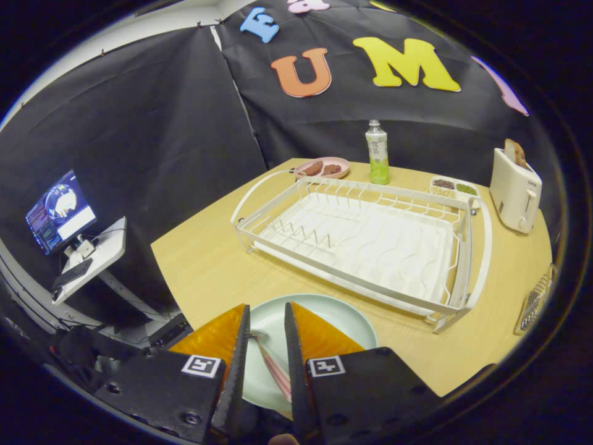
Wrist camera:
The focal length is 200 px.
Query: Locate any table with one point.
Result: <204, 259>
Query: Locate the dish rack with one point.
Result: <359, 241>
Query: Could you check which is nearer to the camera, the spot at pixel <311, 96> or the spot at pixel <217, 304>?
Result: spot at pixel <217, 304>
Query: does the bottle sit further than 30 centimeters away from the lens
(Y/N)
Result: Y
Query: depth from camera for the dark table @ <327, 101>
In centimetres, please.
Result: dark table not found
